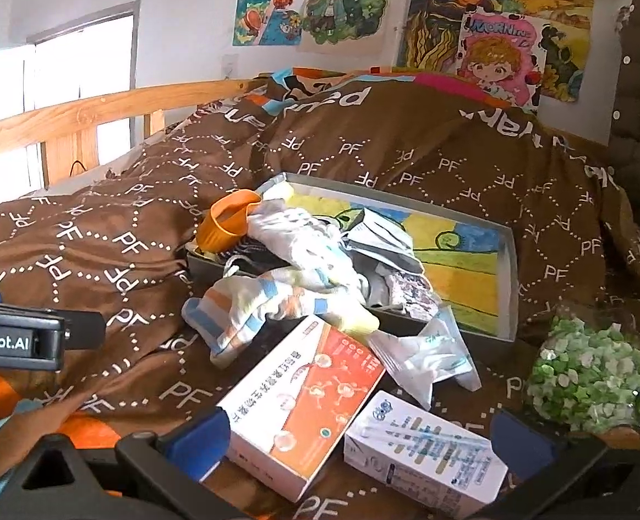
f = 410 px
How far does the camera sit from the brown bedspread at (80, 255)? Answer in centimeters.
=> ~36.3 cm
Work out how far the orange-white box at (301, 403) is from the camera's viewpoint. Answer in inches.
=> ~10.6 in
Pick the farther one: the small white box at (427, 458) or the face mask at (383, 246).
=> The face mask
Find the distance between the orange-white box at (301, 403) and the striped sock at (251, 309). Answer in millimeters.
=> ~89 mm
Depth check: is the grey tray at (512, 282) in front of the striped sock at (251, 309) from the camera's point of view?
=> No
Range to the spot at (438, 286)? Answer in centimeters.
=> ~47.7 cm
